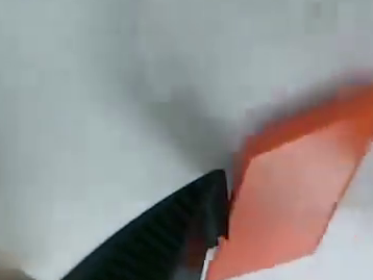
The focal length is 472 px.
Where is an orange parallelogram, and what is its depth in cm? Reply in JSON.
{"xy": [305, 182], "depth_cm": 12.6}
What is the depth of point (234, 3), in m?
0.108
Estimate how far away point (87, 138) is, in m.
0.129
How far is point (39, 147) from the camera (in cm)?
13.2
